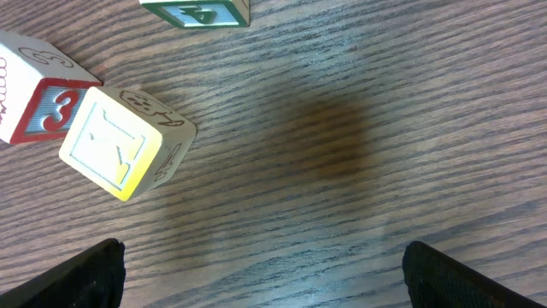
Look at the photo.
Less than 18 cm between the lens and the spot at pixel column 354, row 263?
yes
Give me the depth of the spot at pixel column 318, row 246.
0.12 m from the camera.
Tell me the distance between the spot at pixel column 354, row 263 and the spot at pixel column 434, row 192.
That's roughly 0.05 m.
